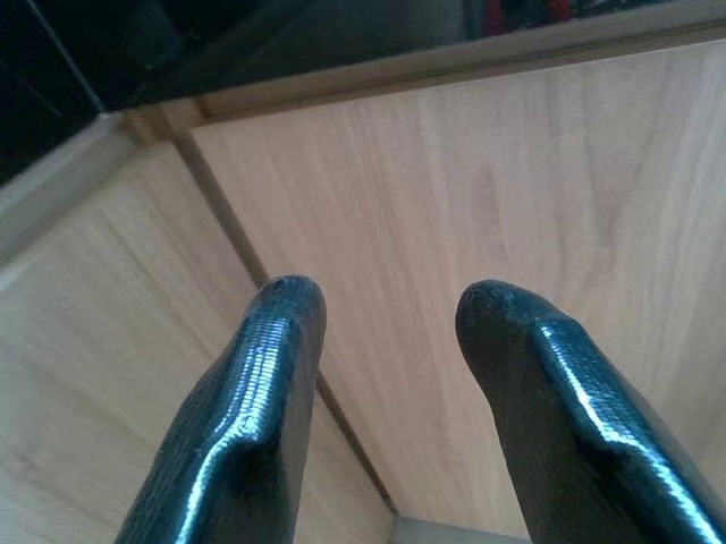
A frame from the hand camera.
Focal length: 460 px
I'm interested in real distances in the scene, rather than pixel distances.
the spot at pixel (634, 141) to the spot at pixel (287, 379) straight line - 9.6 inches.
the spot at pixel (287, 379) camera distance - 2.5 inches.
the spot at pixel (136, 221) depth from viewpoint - 11.2 inches.
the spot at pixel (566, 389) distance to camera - 2.4 inches.
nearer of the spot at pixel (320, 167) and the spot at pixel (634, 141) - The spot at pixel (634, 141).
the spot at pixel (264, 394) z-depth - 2.3 inches.
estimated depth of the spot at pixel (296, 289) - 3.3 inches.
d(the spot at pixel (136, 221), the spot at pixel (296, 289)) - 9.4 inches.
